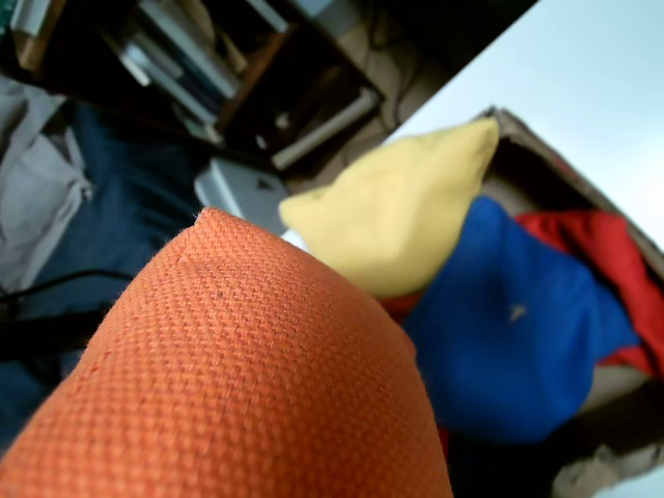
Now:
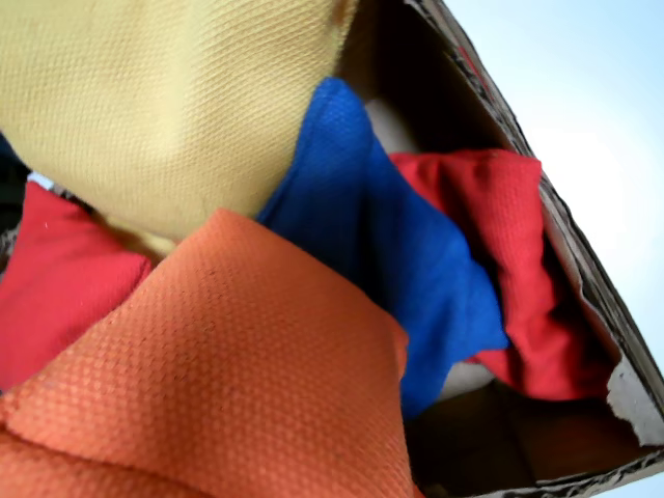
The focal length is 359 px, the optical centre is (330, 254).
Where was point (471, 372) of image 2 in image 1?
[624, 376]
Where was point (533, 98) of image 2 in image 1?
[628, 155]
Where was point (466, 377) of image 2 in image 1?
[620, 380]
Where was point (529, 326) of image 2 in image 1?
[651, 324]
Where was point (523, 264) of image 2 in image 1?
[632, 281]
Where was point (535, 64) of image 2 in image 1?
[623, 132]
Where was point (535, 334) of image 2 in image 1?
[658, 330]
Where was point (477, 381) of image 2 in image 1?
[631, 384]
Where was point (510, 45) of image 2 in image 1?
[599, 123]
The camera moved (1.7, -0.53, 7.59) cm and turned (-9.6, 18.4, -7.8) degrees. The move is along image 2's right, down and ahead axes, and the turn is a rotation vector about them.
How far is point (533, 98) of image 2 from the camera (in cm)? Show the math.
Same point in image 1: (628, 155)
Lens distortion: small
Without the rotation = (628, 155) rotated by (9.6, -18.4, 7.8) degrees = (491, 141)
Disparity in y = 141 - 98 = 43 px
Pixels from centre = 141 - 254 = -113 px
Depth = (focal length * move down - pixels from centre * move ahead) / disparity = (359 * (-0.53) - (-113) * 7.59) / 43 = (-190.27 - (-857.67)) / 43 = 667.4 / 43 = 15.5 cm
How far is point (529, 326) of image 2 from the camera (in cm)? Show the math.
Same point in image 1: (651, 324)
Lens distortion: small
Without the rotation = (651, 324) rotated by (9.6, -18.4, 7.8) degrees = (475, 283)
Disparity in x = 475 - 529 = -54 px
Pixels from centre = 475 - 330 = 145 px
Depth = (focal length * move right - pixels from centre * move ahead) / disparity = (359 * 1.7 - 145 * 7.59) / (-54) = (610.3 - 1100.55) / (-54) = -490.25 / (-54) = 9.1 cm
